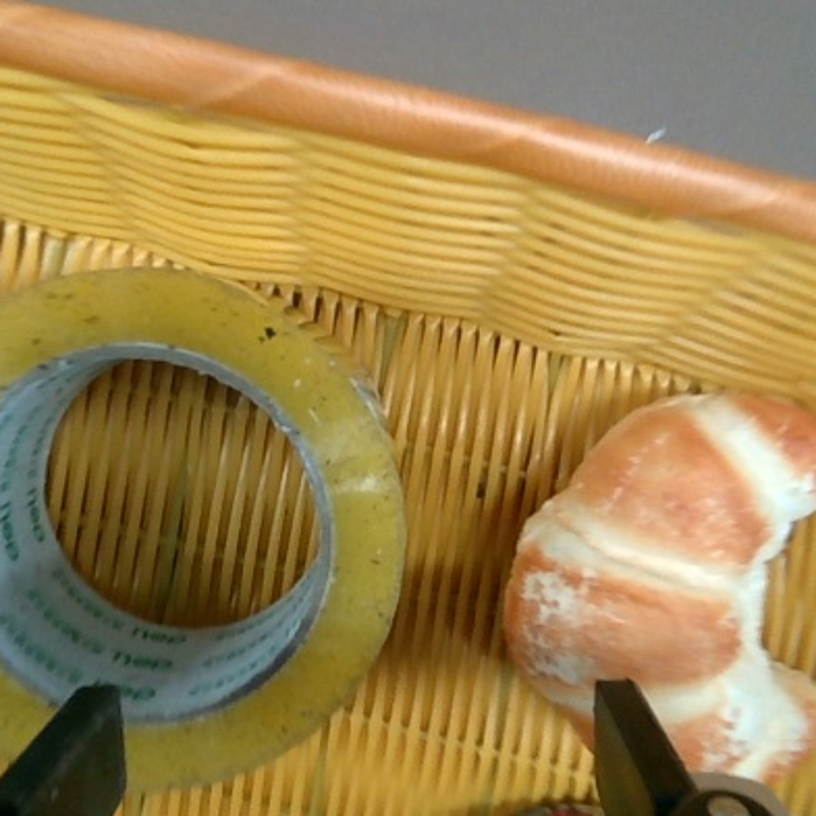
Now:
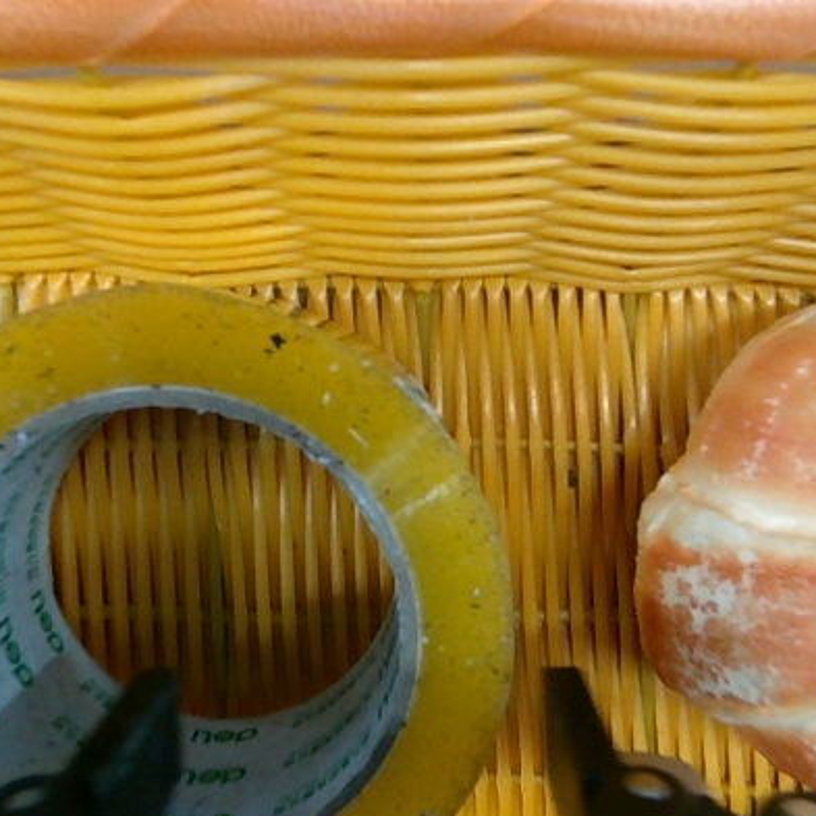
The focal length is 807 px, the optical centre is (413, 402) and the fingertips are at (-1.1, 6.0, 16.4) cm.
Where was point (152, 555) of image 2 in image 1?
[129, 482]
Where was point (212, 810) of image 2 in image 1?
[141, 685]
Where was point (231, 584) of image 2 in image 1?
[188, 519]
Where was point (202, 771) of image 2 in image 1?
[137, 657]
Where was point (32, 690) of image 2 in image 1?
[15, 564]
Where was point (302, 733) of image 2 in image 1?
[222, 645]
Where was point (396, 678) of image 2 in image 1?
[305, 607]
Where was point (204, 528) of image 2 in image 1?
[177, 469]
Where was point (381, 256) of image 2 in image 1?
[364, 283]
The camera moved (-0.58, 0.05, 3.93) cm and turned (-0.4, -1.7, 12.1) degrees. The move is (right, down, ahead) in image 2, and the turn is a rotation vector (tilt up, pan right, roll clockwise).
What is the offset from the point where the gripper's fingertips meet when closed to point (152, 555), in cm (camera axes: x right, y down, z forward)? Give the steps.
Same point in image 1: (129, 482)
Lens distortion: small
With the camera's turn undone = (129, 482) rotated by (0.4, 1.7, -12.1) degrees = (178, 530)
Parallax in x = 178 - 152 = 26 px
Pixels from centre = 178 - 413 = -235 px
Depth = (focal length × move right - pixels from centre × move ahead) / parallax = (807 × (-0.58) - (-235) × 3.93) / 26 = (-468.06 - (-923.55)) / 26 = 455.49 / 26 = 17.5 cm
Right of the camera = (x - centre x) × depth / focal length = (152 - 413) × 17.5 / 807 = -5.7 cm
Down from the camera = (y - centre y) × depth / focal length = (555 - 402) × 17.5 / 807 = 3.3 cm
Offset = (right, down, depth) - fingertips = (-5.7, 3.3, 17.5) - (-1.1, 6.0, 16.4) = (-4.6, -2.7, 1.1) cm
Between the fingers? no
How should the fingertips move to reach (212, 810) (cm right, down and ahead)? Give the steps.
Same point in image 1: (141, 685)
Lens distortion: small
With the camera's turn undone = (141, 685) rotated by (0.4, 1.7, -12.1) degrees = (232, 724)
Parallax in y = 724 - 810 = -86 px
Pixels from centre = 724 - 402 = 322 px
Depth = (focal length × move down - pixels from centre × move ahead) / parallax = (807 × 0.05 - 322 × 3.93) / (-86) = (40.35 - 1265.46) / (-86) = -1225.11 / (-86) = 14.2 cm
Right of the camera = (x - centre x) × depth / focal length = (212 - 413) × 14.2 / 807 = -3.5 cm
Down from the camera = (y - centre y) × depth / focal length = (810 - 402) × 14.2 / 807 = 7.2 cm
Offset = (right, down, depth) - fingertips = (-3.5, 7.2, 14.2) - (-1.1, 6.0, 16.4) = (-2.4, 1.2, -2.2) cm
Between the fingers? maybe
